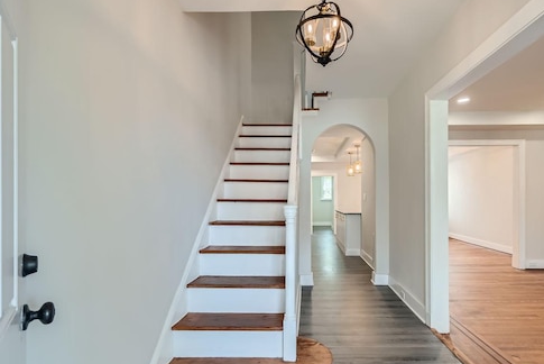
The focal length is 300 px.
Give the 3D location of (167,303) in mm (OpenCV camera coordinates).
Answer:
(-641, 770, 1894)

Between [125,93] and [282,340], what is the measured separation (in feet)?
5.42

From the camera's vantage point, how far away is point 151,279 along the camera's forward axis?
174 cm

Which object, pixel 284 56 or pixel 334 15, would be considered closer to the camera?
pixel 334 15

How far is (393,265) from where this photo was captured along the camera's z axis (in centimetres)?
369

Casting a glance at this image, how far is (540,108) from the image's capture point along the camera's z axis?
4.13m

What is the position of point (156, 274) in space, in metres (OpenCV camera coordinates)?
(-0.66, 0.55, 1.79)

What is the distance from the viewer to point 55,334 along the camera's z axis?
1.09m

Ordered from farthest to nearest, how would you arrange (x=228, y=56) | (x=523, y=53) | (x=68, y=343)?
(x=228, y=56)
(x=523, y=53)
(x=68, y=343)

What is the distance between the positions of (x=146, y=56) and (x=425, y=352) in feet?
9.02

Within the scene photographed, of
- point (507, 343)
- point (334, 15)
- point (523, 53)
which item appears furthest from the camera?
point (523, 53)

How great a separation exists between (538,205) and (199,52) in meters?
5.71

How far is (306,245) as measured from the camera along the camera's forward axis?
4.04m

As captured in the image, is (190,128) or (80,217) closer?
(80,217)

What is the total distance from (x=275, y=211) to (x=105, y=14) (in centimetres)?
189

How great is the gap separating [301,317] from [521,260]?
4300 millimetres

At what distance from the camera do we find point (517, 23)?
4.90 feet

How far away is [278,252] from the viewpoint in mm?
2289

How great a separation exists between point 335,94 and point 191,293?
304 cm

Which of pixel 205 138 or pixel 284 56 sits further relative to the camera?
pixel 284 56

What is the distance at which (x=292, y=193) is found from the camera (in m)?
2.10

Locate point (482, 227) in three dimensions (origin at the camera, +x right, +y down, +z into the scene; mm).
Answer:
(5380, 1159, 6888)

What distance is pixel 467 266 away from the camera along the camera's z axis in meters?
4.91
